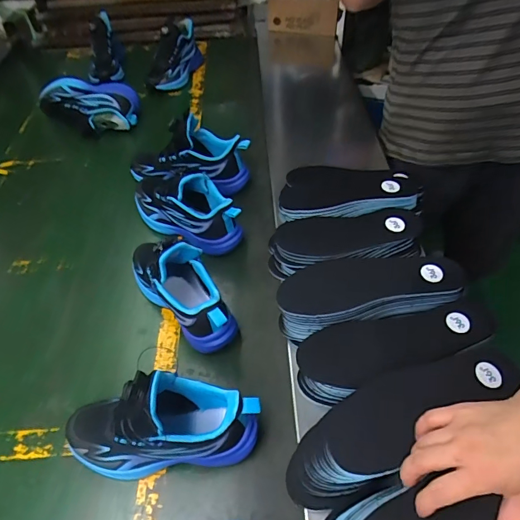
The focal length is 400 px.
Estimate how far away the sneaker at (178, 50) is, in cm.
108.8
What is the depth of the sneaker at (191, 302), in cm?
58.4
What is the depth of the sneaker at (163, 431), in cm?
45.5
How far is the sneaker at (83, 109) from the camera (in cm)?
97.5
